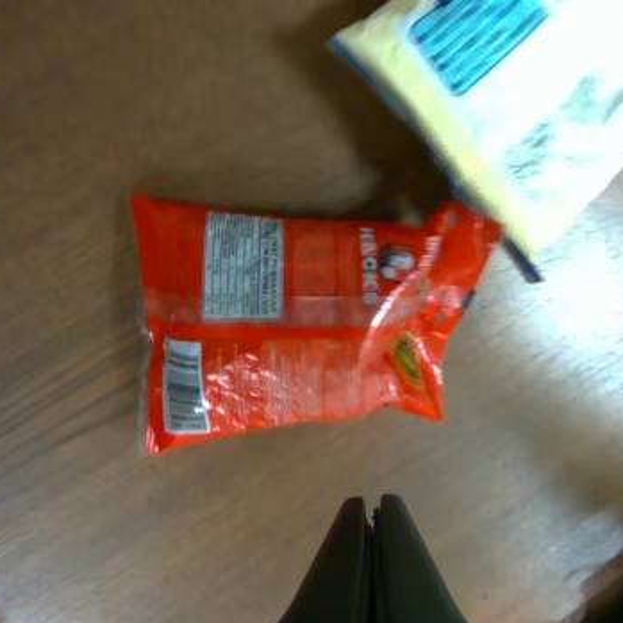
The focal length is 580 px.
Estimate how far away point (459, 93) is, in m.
0.23
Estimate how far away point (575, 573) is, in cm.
39.5
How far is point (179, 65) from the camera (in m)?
0.23
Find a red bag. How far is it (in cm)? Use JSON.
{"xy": [307, 306], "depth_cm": 23.3}
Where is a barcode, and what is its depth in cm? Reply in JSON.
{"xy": [188, 422], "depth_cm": 24.1}
